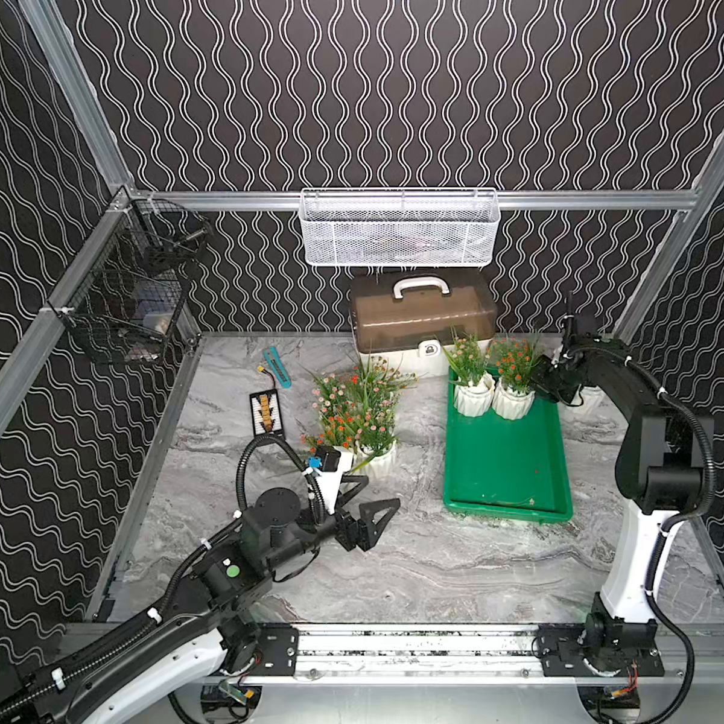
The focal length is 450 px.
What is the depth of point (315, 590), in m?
0.83
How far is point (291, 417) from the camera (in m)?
1.06
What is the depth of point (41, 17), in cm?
69.6
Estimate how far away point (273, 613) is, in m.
0.80
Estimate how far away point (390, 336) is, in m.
1.07
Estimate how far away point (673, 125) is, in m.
0.85
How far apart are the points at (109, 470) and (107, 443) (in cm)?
5.9
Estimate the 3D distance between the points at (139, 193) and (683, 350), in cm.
122.0
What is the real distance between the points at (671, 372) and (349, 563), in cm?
84.6
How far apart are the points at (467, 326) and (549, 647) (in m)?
0.68
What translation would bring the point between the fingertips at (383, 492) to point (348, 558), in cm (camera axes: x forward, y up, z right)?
13.7, -16.0, -6.7
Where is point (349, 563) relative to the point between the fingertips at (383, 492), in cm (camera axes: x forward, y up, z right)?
13.2, -16.7, -6.4
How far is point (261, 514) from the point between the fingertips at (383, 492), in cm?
22.5
